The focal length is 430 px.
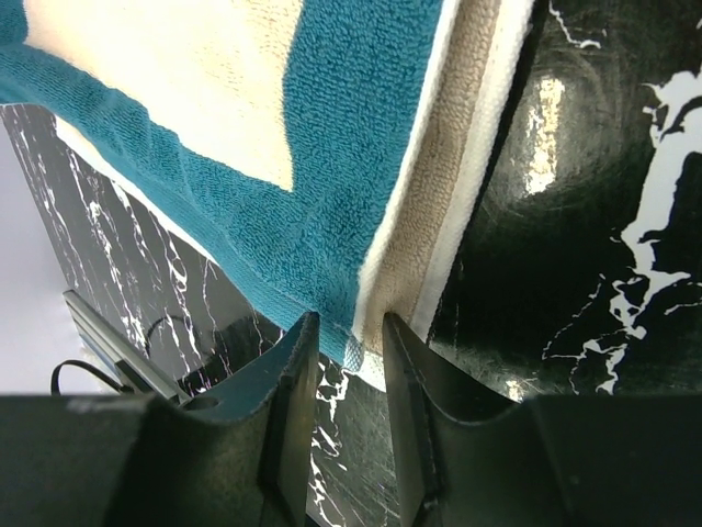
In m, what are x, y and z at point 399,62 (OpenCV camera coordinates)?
(0.011, -0.050, 0.104)

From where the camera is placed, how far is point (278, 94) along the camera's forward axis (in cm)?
13.5

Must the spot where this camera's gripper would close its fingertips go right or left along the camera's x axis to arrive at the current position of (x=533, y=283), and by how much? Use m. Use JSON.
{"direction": "right", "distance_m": 0.048}

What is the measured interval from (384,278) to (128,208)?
9.43 inches

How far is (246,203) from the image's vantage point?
17.0 centimetres

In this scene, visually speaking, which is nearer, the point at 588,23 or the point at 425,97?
the point at 588,23

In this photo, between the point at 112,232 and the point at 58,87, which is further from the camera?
the point at 112,232

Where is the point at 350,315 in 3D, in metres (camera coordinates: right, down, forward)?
(-0.002, 0.016, 0.149)

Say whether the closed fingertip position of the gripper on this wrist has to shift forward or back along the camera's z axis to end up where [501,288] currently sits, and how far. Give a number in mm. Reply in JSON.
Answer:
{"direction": "back", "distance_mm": 31}

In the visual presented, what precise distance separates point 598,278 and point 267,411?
8.0cm

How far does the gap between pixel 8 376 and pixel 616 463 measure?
0.794 meters

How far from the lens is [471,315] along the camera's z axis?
0.128 metres

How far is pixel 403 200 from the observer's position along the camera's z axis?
121 millimetres

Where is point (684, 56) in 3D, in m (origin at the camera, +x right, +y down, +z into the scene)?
(0.058, -0.037, 0.075)

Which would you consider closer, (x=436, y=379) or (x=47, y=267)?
(x=436, y=379)

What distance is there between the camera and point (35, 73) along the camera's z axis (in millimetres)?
250

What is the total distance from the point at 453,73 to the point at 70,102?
0.230 meters

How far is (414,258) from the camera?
130 mm

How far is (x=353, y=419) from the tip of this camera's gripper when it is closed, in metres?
0.069

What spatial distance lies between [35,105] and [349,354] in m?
0.392

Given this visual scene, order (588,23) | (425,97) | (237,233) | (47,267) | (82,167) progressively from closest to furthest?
(588,23), (425,97), (237,233), (82,167), (47,267)

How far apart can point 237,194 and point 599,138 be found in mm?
129

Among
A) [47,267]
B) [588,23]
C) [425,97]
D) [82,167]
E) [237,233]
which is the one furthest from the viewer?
[47,267]

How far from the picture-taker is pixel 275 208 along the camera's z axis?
159 millimetres

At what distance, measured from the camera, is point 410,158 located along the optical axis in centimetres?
11.4

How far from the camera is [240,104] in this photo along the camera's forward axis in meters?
0.150

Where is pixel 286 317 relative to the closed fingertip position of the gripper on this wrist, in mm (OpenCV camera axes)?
(-26, 1, 24)
